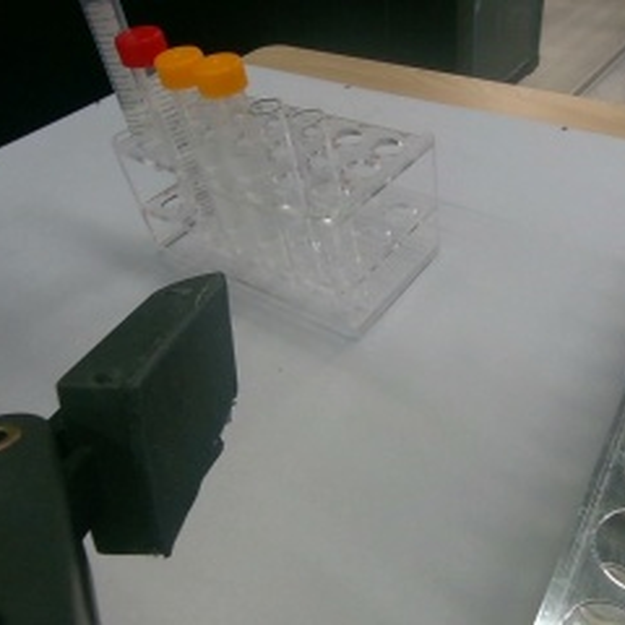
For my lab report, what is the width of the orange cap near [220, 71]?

0.020 metres

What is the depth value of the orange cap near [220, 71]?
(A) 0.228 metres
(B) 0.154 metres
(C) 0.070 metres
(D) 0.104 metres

(A)

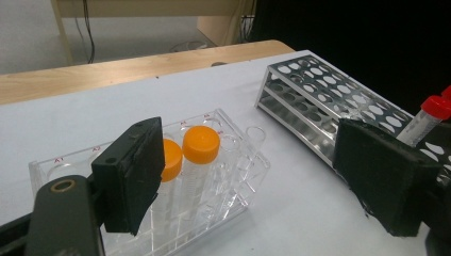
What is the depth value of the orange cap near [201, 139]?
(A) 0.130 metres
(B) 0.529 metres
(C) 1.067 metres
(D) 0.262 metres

(A)

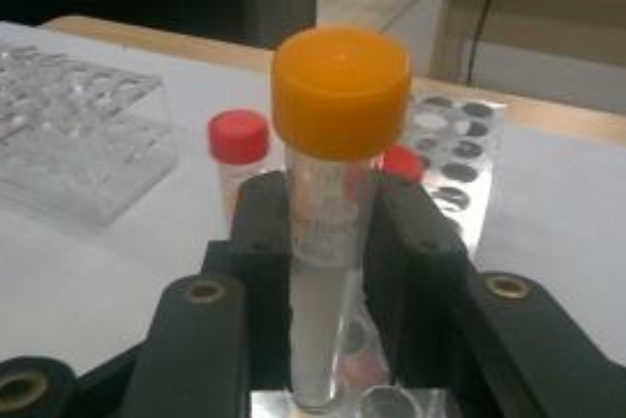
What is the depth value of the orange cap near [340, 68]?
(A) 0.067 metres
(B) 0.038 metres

(A)

